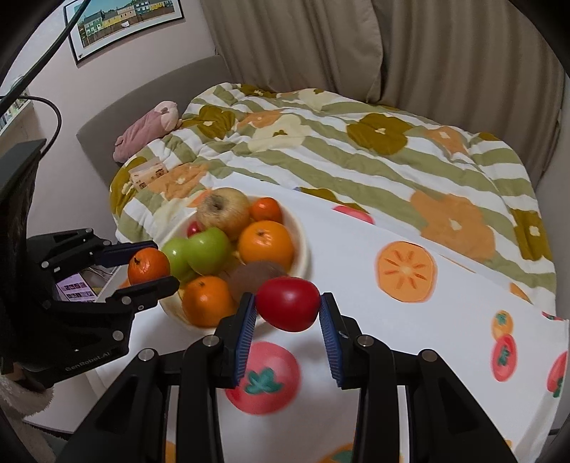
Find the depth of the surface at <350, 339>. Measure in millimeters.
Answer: 80 millimeters
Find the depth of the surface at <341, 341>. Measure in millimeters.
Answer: 78 millimeters
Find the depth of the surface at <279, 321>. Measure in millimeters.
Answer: 110 millimeters
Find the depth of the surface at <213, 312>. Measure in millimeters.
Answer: 197 millimeters
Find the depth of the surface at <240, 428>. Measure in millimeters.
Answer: 160 millimeters
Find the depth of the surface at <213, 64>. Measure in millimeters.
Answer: 1039 millimeters
